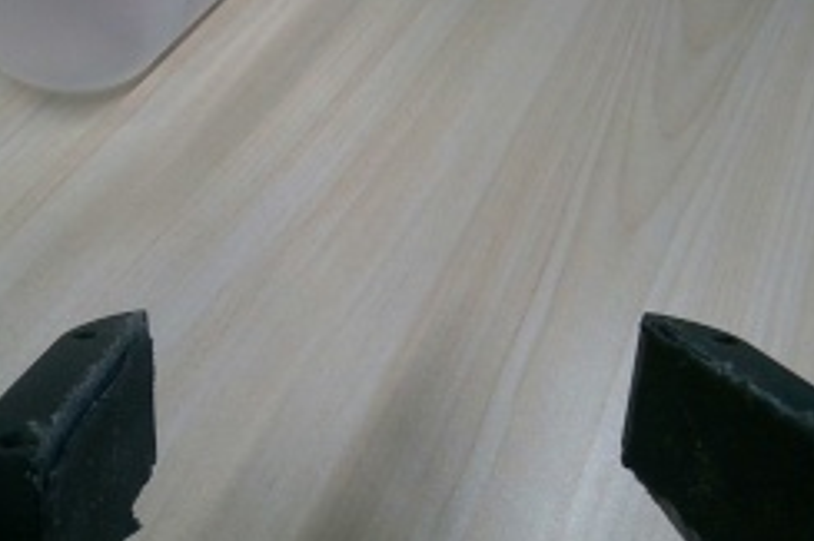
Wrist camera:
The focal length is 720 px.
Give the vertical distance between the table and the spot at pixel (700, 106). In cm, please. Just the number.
0.0

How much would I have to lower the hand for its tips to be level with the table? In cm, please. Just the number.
3.7

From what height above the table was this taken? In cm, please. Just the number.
13.6

